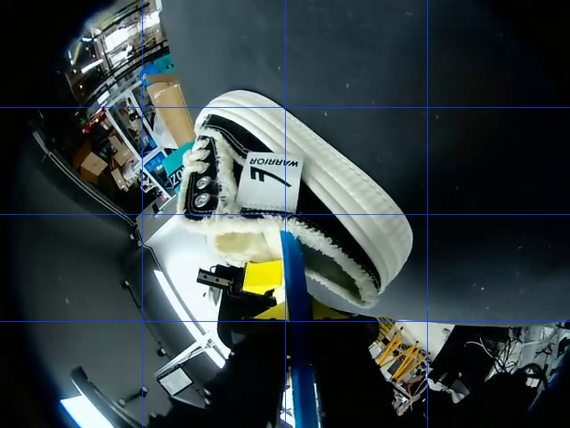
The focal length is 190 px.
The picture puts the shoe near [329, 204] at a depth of 10.7cm.
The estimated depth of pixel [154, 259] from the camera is 307.1cm.
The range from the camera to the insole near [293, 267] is 10.5cm.
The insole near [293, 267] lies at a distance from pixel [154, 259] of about 427.9cm.
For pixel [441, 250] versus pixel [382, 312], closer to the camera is pixel [441, 250].
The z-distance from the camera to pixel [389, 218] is 9.8cm.
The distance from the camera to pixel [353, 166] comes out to 10.9cm.
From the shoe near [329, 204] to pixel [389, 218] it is 3.6cm.
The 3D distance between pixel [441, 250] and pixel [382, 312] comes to 16.8cm.
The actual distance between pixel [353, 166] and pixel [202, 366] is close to 397.5cm.
